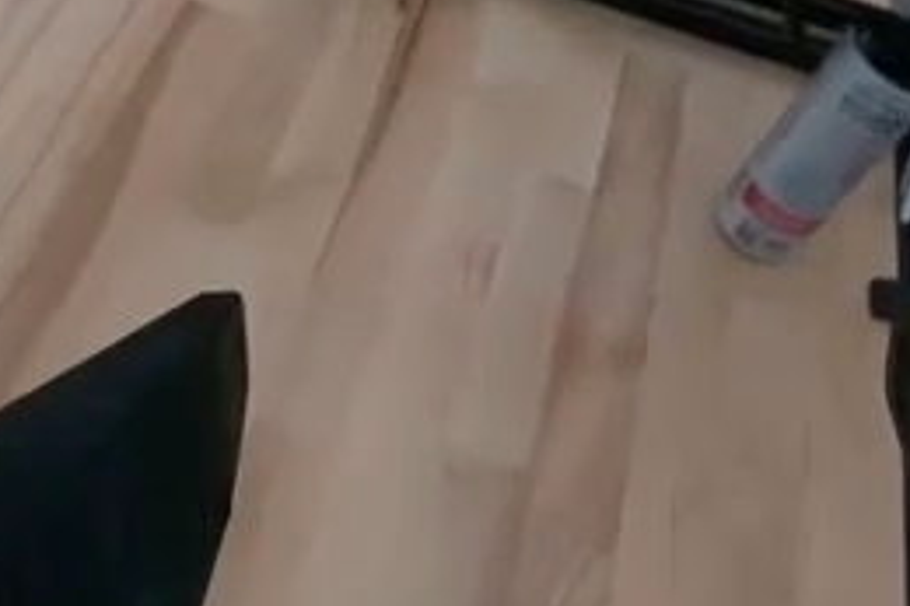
(1) How wide does the white canned beverage at pixel (841, 131) measure? A rough figure will do.
Solution: 52 millimeters
(2) How far does the white canned beverage at pixel (841, 131) lie from the point of view of this shot? A rough figure will do.
Solution: 607 millimeters
